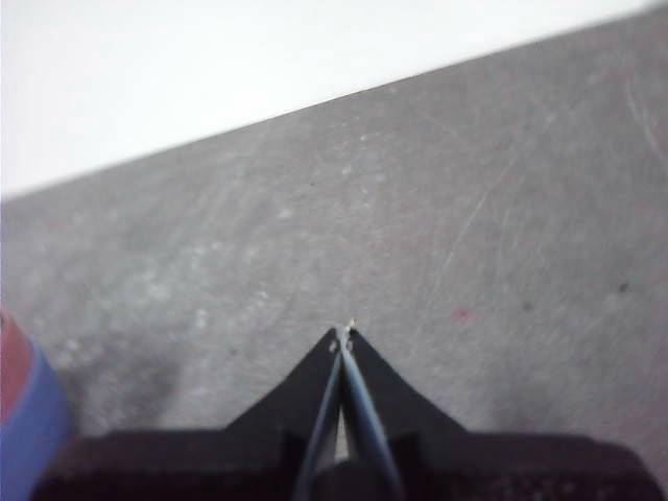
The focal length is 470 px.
Q1. I'm trying to aim at the red bowl near 13,360 — tell me the sideways and up/down shift. [centimeters] Tell me briefly.
A1. About 16.9 cm to the left and 6.8 cm down.

Q2. How far is the red bowl near 13,360 from where the picture was taken (centimeters)? Tell me briefly.
A2. The camera is 24.2 cm from the red bowl near 13,360.

